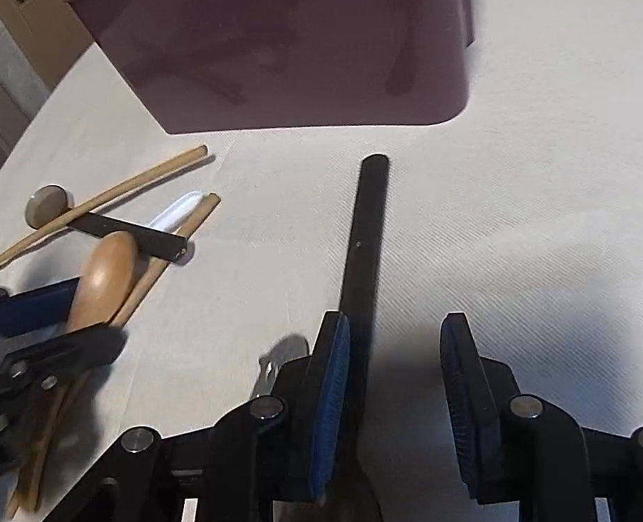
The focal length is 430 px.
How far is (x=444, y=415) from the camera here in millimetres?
117

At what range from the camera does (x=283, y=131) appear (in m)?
0.201

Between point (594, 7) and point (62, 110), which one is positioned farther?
point (62, 110)

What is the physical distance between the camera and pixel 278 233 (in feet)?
0.561

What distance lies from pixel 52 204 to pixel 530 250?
0.266 m

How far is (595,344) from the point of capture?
4.30 inches

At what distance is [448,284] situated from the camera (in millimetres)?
136

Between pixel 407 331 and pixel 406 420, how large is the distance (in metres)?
0.029

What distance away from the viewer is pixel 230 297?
16.4 centimetres

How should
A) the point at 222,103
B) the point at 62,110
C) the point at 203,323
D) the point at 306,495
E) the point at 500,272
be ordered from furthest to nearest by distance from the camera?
the point at 62,110 → the point at 222,103 → the point at 203,323 → the point at 500,272 → the point at 306,495

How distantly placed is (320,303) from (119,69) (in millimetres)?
164

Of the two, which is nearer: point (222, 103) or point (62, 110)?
point (222, 103)

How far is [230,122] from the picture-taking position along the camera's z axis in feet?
0.688

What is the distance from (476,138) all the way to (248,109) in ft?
0.351

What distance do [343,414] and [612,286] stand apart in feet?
0.308

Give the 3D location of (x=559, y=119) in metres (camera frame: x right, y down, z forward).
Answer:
(0.097, -0.058, 0.151)

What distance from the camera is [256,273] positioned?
0.165 metres

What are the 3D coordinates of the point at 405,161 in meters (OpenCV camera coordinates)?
(0.033, -0.040, 0.167)

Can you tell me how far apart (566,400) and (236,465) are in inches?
3.63

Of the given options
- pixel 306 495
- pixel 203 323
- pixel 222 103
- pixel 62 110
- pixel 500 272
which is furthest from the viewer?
pixel 62 110

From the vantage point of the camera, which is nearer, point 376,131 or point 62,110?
point 376,131

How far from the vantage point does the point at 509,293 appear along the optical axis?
5.00 inches

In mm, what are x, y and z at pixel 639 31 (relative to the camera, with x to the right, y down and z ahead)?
(168, -122, 159)
